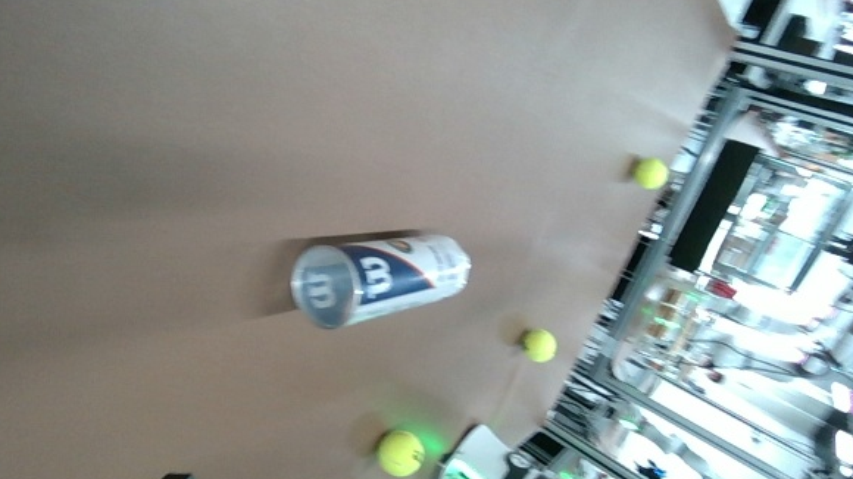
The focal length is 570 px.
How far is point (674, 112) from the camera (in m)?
1.31
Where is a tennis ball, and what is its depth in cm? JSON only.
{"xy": [537, 341], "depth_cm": 117.5}
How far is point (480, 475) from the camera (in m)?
1.14
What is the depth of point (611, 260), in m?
1.49
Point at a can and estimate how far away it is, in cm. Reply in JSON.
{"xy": [352, 282], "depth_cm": 49.3}
